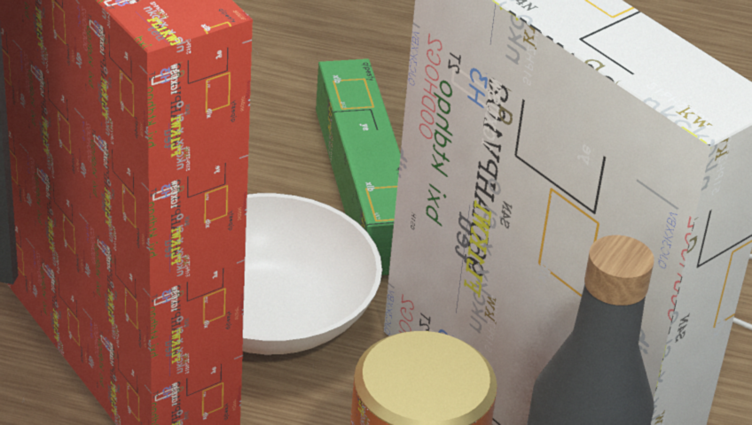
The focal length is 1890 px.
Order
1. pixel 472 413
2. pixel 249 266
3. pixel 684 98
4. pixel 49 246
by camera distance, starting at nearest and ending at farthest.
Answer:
pixel 684 98
pixel 472 413
pixel 49 246
pixel 249 266

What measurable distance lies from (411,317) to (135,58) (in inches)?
11.99

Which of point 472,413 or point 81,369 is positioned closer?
point 472,413

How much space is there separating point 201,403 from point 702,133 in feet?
1.09

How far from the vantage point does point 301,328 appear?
3.776 feet

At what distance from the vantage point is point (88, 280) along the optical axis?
1.04 meters

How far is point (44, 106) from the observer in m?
1.01

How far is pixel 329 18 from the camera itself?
4.660 ft

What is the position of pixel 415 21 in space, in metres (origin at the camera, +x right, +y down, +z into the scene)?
(0.021, -0.102, 1.012)

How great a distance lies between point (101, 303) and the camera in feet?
3.41

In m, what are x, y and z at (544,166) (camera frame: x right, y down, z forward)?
(0.086, -0.024, 0.974)

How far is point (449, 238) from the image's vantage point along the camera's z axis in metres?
1.07

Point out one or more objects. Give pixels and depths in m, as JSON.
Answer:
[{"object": "box", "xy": [360, 148], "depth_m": 1.229}]

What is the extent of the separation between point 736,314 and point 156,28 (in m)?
0.47

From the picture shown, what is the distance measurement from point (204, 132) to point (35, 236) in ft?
0.68

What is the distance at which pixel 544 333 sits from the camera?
1030 mm

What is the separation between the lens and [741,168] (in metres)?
0.91

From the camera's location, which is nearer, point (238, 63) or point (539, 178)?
point (238, 63)
